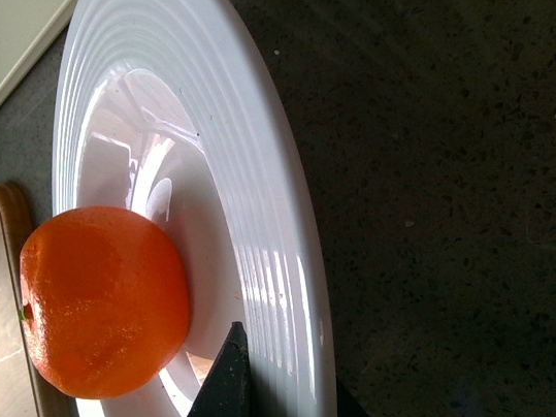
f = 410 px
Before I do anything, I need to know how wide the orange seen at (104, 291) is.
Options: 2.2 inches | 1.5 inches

2.2 inches

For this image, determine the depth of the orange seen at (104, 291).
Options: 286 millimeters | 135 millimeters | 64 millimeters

135 millimeters

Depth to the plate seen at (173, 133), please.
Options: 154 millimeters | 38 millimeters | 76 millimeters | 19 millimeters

154 millimeters

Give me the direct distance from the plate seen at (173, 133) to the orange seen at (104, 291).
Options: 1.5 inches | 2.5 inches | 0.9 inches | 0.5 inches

2.5 inches

